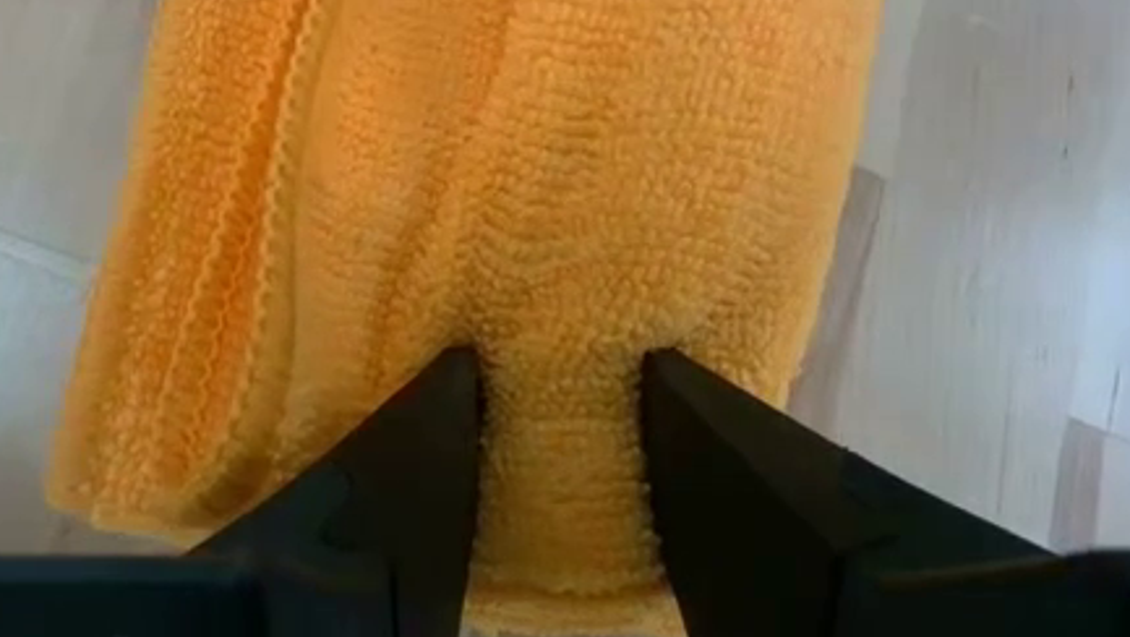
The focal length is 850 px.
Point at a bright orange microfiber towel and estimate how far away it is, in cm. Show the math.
Pixel: (499, 118)
Endpoints: (150, 67), (833, 227)
Span in the image = sqrt((833 - 150)**2 + (227 - 67)**2) = 701 px
True span ~ 8.5 cm
Depth = focal length * true span / span in the image = 850 * 8.5 / 701 = 10.3 cm
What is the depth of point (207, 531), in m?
0.095
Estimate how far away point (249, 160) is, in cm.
10.0
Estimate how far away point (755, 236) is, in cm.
10.0
